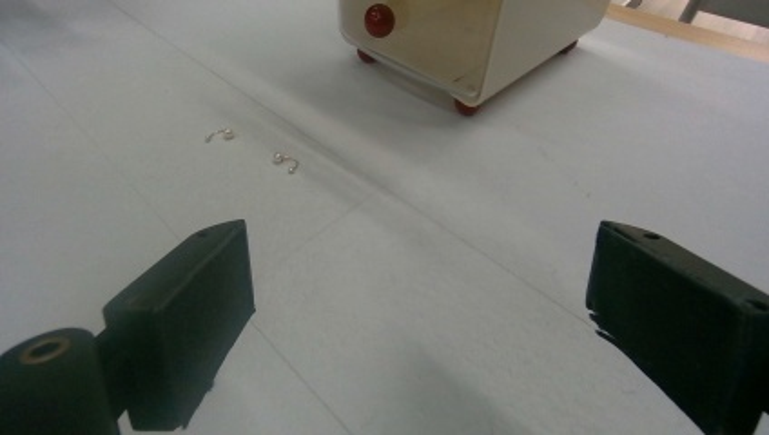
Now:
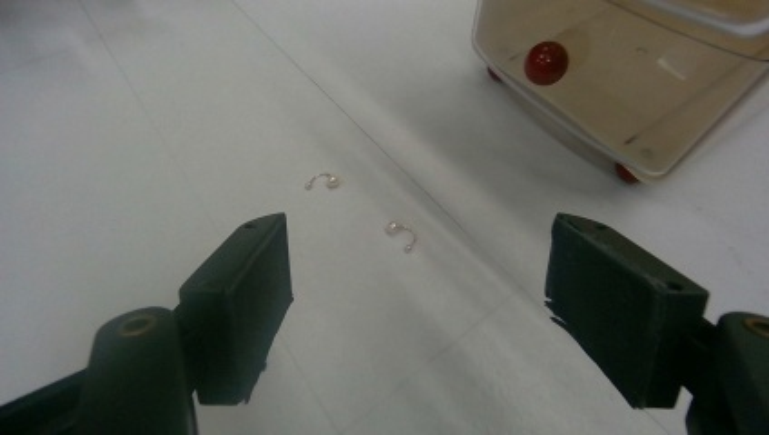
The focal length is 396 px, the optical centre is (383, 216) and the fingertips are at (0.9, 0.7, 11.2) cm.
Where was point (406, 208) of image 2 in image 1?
[290, 146]
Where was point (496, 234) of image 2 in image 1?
[363, 156]
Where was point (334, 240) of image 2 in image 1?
[230, 172]
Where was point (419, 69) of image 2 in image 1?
[303, 59]
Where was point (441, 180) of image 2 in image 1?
[319, 126]
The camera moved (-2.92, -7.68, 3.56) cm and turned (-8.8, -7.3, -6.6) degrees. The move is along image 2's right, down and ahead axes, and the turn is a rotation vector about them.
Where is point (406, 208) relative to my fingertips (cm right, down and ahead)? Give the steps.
In image 1: (290, 146)
Lens distortion: small
With the camera's turn undone = (290, 146) rotated by (8.8, 7.3, 6.6) degrees = (352, 75)
Disparity in y = 75 − 208 = -133 px
Pixels from centre = 75 − 216 = -141 px
Depth = (focal length × move down − pixels from centre × move ahead) ÷ disparity = (396 × (-7.68) − (-141) × 3.56) ÷ (-133) = (-3041.28 − (-501.96)) ÷ (-133) = -2539.32 ÷ (-133) = 19.1 cm
Right of the camera = (x − centre x) × depth ÷ focal length = (406 − 383) × 19.1 ÷ 396 = 1.1 cm
Down from the camera = (y − centre y) × depth ÷ focal length = (208 − 216) × 19.1 ÷ 396 = -0.4 cm
From the fingertips = (right, down, depth) − fingertips = (1.1, -0.4, 19.1) − (0.9, 0.7, 11.2) = (0.2, -1.1, 7.9) cm
Would the fingertips close on that exact spot? no
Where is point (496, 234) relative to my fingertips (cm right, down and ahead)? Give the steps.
In image 1: (363, 156)
Lens distortion: small
With the camera's turn undone = (363, 156) rotated by (8.8, 7.3, 6.6) degrees = (425, 93)
Disparity in y = 93 − 234 = -141 px
Pixels from centre = 93 − 216 = -123 px
Depth = (focal length × move down − pixels from centre × move ahead) ÷ disparity = (396 × (-7.68) − (-123) × 3.56) ÷ (-141) = (-3041.28 − (-437.88)) ÷ (-141) = -2603.4 ÷ (-141) = 18.5 cm
Right of the camera = (x − centre x) × depth ÷ focal length = (496 − 383) × 18.5 ÷ 396 = 5.3 cm
Down from the camera = (y − centre y) × depth ÷ focal length = (234 − 216) × 18.5 ÷ 396 = 0.8 cm
From the fingertips = (right, down, depth) − fingertips = (5.3, 0.8, 18.5) − (0.9, 0.7, 11.2) = (4.4, 0.1, 7.3) cm
Would the fingertips close on that exact spot? no
